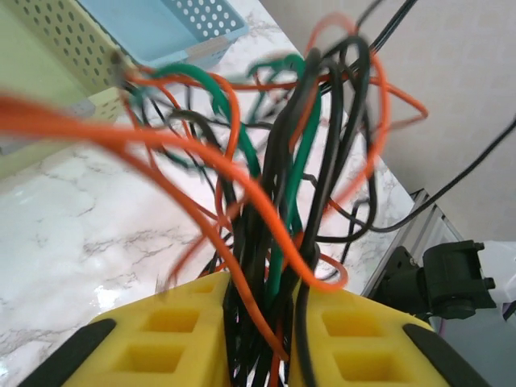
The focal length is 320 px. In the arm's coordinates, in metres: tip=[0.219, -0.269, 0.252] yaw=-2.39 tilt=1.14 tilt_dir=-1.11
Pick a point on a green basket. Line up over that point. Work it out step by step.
Green basket: pixel (56, 50)
Going straight down, the gripper lands at: (260, 291)
Offset right in the picture ~ -0.137 m
Offset up in the picture ~ 0.293 m
Picture right, in the arm's axes = (cos(yaw), sin(yaw)) = (cos(-2.39), sin(-2.39)) = (-0.731, -0.683)
Picture up, in the arm's axes = (-sin(yaw), cos(yaw)) = (0.683, -0.731)
Move = offset right * picture right + offset up * picture up = -0.137 * (-0.731, -0.683) + 0.293 * (0.683, -0.731) = (0.300, -0.121) m
Goal = tip + move = (0.219, -0.269) + (0.300, -0.121) = (0.519, -0.390) m
Length of the move = sqrt(0.300**2 + (-0.121)**2) = 0.323 m
Already lined up (within 0.02 m)? 0.323 >= 0.02, so no
